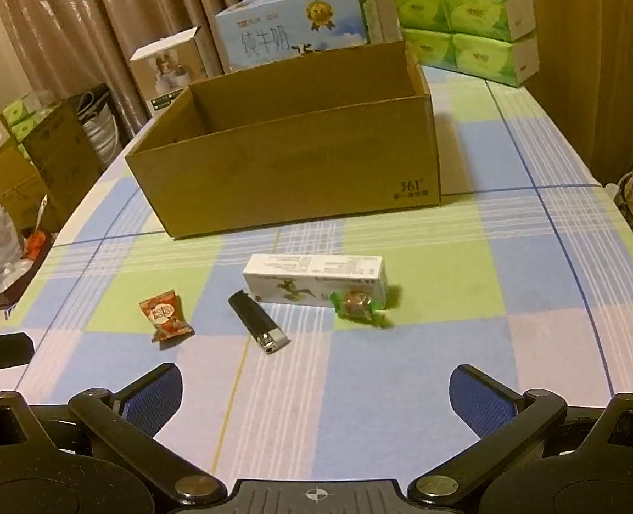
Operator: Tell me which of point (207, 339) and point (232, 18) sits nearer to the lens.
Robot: point (207, 339)
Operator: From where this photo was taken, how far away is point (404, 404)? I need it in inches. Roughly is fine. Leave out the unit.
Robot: 11
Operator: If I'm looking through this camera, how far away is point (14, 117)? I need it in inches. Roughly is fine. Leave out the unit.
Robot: 48
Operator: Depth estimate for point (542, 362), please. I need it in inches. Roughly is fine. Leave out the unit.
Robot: 11
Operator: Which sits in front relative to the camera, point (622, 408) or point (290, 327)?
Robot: point (622, 408)
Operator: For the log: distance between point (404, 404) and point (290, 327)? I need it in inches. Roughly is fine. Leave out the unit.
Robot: 5
